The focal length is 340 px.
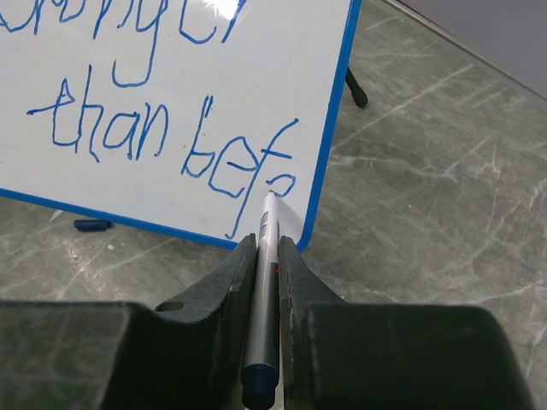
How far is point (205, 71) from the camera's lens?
0.20 metres

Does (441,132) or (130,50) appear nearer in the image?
(130,50)

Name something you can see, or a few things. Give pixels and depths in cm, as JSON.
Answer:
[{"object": "white marker", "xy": [266, 282], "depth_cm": 11.7}]

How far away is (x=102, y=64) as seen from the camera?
0.680ft

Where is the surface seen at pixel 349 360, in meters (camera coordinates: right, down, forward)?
(0.006, 0.015, 0.031)

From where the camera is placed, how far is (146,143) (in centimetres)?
21.0

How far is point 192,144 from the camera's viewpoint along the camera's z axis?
0.677ft

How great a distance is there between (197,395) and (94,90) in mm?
210

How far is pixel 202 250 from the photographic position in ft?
1.38

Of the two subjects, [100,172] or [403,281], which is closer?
[100,172]

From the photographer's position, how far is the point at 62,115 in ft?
0.71

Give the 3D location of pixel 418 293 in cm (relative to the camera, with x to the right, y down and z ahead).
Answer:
(16.8, 10.9, 40.6)

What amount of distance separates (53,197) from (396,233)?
14.52 inches

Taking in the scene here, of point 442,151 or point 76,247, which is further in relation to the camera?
point 442,151

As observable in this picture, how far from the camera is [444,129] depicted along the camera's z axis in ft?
1.60

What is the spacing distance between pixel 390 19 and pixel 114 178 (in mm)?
542

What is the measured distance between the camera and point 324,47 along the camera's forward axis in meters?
0.19

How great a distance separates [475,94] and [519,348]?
36.0 centimetres
